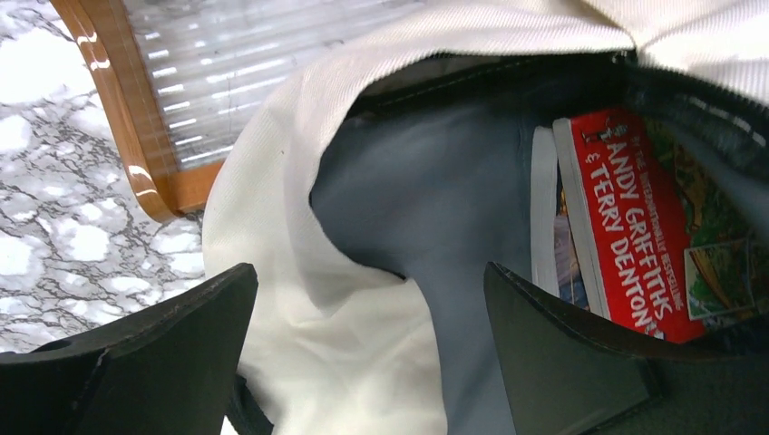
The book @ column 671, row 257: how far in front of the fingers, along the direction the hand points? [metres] 0.026 metres
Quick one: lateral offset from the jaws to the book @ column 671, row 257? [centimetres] Right: 14.5 centimetres
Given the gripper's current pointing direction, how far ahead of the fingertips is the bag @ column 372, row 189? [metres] 0.068 metres
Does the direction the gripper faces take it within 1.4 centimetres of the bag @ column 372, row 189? No
